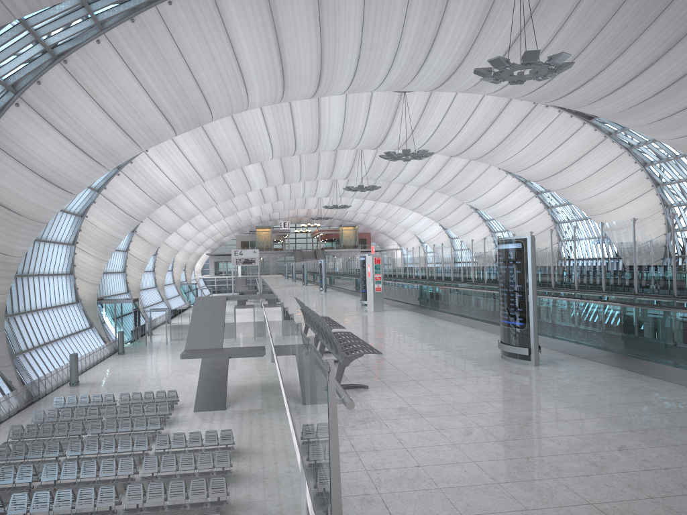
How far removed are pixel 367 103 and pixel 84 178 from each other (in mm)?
22233

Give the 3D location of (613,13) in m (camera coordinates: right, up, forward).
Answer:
(12.85, 11.63, 28.30)

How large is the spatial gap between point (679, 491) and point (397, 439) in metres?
2.16

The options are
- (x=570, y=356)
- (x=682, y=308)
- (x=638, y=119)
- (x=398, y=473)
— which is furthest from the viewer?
(x=638, y=119)

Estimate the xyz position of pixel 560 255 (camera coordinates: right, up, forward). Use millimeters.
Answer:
(4699, 51, 12881)

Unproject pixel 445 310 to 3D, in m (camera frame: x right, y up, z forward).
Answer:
(2.73, -1.42, 15.99)

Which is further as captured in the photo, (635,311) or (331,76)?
(331,76)

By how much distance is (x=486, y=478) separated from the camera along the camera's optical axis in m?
4.18

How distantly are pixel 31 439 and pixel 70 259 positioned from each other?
24.0 meters

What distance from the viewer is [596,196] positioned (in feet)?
174

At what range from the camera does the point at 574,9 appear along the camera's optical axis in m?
28.0

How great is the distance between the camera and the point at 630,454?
181 inches

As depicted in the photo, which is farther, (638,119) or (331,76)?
(638,119)

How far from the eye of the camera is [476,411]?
19.9ft

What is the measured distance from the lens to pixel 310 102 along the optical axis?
43.9m

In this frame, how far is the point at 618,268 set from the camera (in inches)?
426

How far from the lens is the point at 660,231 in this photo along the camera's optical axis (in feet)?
31.8

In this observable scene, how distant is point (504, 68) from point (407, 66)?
880 centimetres

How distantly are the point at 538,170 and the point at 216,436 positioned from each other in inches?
1629

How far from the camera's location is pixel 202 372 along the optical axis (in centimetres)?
3056

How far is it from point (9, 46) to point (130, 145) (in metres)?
9.10

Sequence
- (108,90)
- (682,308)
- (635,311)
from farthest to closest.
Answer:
1. (108,90)
2. (635,311)
3. (682,308)

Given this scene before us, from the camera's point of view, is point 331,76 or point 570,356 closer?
point 570,356
